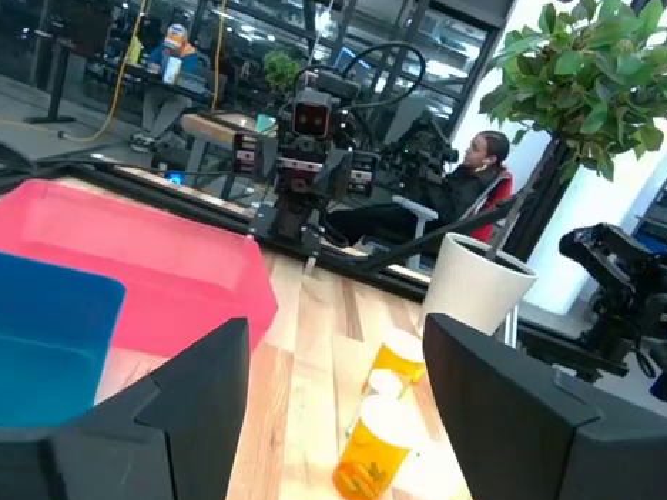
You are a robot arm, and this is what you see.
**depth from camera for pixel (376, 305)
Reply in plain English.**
The camera is 0.702 m from pixel (376, 305).

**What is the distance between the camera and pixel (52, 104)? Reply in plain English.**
Approximately 3.511 m.

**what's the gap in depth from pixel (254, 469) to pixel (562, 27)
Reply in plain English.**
0.210 m behind.

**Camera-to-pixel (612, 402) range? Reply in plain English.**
Approximately 0.067 m.

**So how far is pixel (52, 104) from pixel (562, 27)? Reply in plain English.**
The distance is about 4.011 m.

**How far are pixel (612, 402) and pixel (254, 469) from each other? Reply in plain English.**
Looks like 0.297 m.

